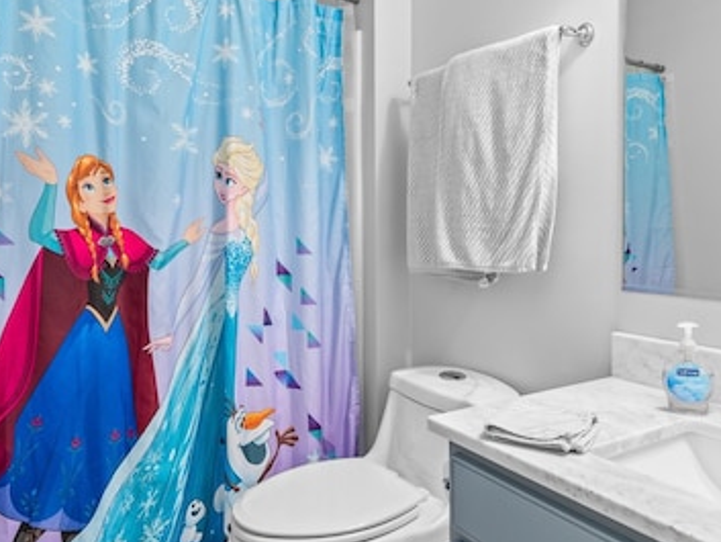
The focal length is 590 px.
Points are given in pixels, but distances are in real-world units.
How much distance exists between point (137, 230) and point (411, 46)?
3.64 ft

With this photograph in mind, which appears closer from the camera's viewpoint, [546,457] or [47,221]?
[546,457]

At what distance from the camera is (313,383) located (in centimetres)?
199

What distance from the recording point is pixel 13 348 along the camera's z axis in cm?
158

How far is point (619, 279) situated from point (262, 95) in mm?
1204

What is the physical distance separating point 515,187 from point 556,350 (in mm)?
446

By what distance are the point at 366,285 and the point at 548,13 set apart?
3.39ft

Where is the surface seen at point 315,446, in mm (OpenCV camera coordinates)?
(-150, 590, 2020)

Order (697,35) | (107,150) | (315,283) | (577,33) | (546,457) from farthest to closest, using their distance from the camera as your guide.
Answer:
(315,283), (107,150), (577,33), (697,35), (546,457)

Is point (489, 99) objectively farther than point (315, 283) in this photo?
No

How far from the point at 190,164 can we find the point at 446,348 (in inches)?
39.4

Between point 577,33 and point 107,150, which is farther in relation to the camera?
point 107,150

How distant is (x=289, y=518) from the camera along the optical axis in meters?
1.43

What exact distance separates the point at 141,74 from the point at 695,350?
1600 millimetres

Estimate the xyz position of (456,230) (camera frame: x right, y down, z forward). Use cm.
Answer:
(27, -12, 166)

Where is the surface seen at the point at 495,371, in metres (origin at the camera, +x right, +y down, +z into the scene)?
(0.40, 0.29, 1.75)

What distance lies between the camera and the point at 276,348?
192cm

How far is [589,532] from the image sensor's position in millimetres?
826

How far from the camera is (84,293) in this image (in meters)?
1.66

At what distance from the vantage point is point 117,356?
5.63 feet

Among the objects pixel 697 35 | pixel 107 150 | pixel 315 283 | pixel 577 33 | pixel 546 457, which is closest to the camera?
pixel 546 457

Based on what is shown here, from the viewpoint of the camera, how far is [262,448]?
75.1 inches

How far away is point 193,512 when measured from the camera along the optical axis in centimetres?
184
